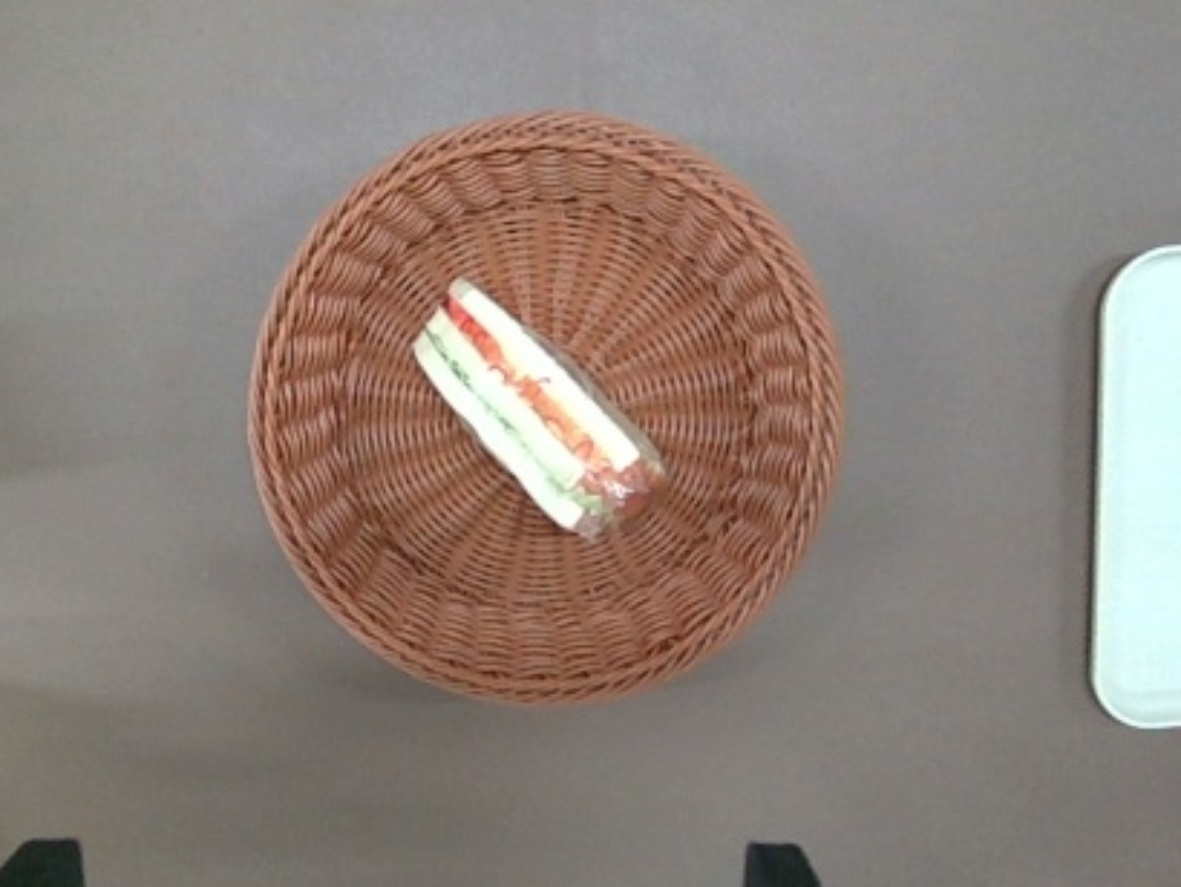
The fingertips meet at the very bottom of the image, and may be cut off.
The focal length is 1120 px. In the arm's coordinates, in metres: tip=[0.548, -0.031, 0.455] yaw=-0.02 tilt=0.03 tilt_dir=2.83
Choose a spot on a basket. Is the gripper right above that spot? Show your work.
Basket: at (352, 519)
Where the gripper would land: (503, 471)
Offset right in the image ≈ -0.081 m
Offset up in the image ≈ -0.025 m
Image right, in the arm's axes = (cos(yaw), sin(yaw)) = (cos(-0.02), sin(-0.02)) = (1.000, -0.020)
Image up, in the arm's axes = (-sin(yaw), cos(yaw)) = (0.020, 1.000)
Move = offset right * image right + offset up * image up = -0.081 * (1.000, -0.020) + (-0.025) * (0.020, 1.000) = (-0.082, -0.023) m
Goal = tip + move = (0.548, -0.031) + (-0.082, -0.023) = (0.466, -0.054) m
Distance to move = sqrt((-0.082)^2 + (-0.023)^2) = 0.085 m
Lined up (within 0.02 m)? 0.085 >= 0.02, so no
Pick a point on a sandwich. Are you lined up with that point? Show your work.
Sandwich: at (534, 404)
Where the gripper would land: (503, 471)
Offset right in the image ≈ 0.016 m
Offset up in the image ≈ 0.041 m
Image right, in the arm's axes = (cos(yaw), sin(yaw)) = (cos(-0.02), sin(-0.02)) = (1.000, -0.020)
Image up, in the arm's axes = (-sin(yaw), cos(yaw)) = (0.020, 1.000)
Move = offset right * image right + offset up * image up = 0.016 * (1.000, -0.020) + 0.041 * (0.020, 1.000) = (0.017, 0.041) m
Goal = tip + move = (0.548, -0.031) + (0.017, 0.041) = (0.565, 0.010) m
Distance to move = sqrt(0.017^2 + 0.041^2) = 0.044 m
Lined up (within 0.02 m)? 0.044 >= 0.02, so no
